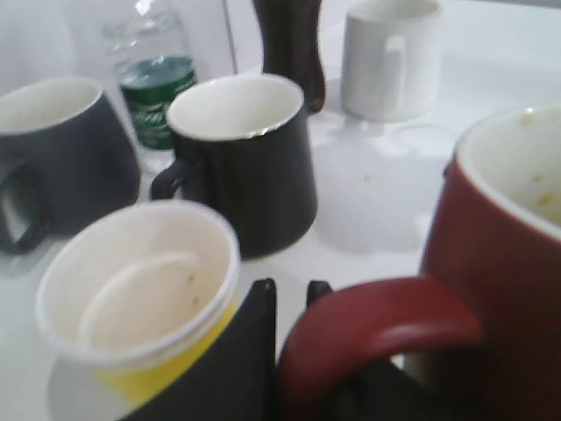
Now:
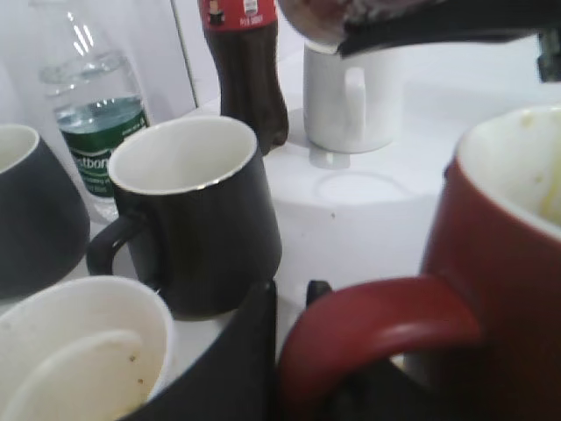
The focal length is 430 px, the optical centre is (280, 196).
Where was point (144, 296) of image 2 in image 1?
[206, 222]
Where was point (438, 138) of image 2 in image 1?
[472, 111]
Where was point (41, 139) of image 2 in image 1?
[104, 91]
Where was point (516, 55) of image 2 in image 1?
[555, 36]
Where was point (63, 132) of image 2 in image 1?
[122, 86]
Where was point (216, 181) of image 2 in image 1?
[262, 132]
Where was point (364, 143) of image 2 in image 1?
[399, 112]
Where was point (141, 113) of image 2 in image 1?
[192, 73]
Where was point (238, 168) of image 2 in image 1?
[284, 121]
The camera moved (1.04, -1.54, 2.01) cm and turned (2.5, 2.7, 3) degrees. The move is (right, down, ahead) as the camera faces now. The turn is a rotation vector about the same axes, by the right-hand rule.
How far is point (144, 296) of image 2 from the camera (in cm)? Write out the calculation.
Same point in image 1: (206, 222)
Lens distortion: small
Corrected for the turn = (206, 222) rotated by (-2.5, -2.7, -3) degrees = (187, 246)
Shift in y = 246 − 296 = -50 px
Pixels from centre = 246 − 196 = 50 px
Depth = (focal length × move down − pixels from centre × move ahead) / shift = (430 × (-1.54) − 50 × 2.01) / (-50) = (-662.2 − 100.5) / (-50) = -762.7 / (-50) = 15.3 cm
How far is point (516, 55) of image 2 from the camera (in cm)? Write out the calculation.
Same point in image 1: (555, 36)
Lens distortion: small
Corrected for the turn = (555, 36) rotated by (-2.5, -2.7, -3) degrees = (516, 48)
Shift in y = 48 − 55 = -7 px, too small to triangulate
Depth by eye ≈ 48.0 cm
